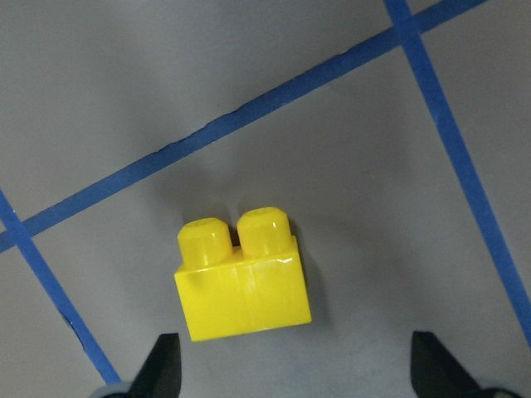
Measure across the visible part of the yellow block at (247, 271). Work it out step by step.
Physical size: about 6.0 cm
Opposite edges: (177, 285), (300, 262)
Apparent size = sqrt((300 - 177)^2 + (285 - 262)^2) = 125 px
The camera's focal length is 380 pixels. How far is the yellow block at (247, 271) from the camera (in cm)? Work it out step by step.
Depth = focal length * physical size / apparent size = 380 * 6.0 / 125 = 18.2 cm
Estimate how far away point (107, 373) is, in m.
0.23
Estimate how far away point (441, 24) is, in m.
0.19
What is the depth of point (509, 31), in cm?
18.8
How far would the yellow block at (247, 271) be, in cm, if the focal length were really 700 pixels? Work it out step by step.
Depth = focal length * physical size / apparent size = 700 * 6.0 / 125 = 33.6 cm
